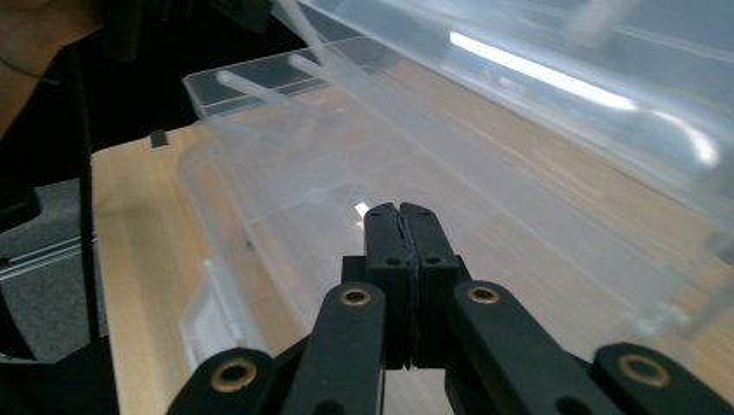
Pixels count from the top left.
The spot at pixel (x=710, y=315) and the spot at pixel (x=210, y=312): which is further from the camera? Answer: the spot at pixel (x=710, y=315)
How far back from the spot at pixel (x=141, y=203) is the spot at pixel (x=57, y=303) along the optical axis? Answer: around 670 mm
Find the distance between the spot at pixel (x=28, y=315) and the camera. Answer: around 1063 mm
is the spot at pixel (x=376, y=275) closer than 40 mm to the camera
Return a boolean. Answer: false
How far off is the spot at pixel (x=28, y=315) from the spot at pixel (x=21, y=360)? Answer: around 932 mm
